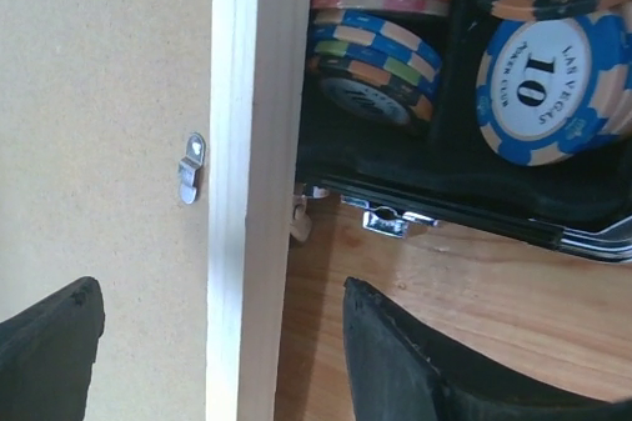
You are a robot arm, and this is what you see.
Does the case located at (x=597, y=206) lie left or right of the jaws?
right
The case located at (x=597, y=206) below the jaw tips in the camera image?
no
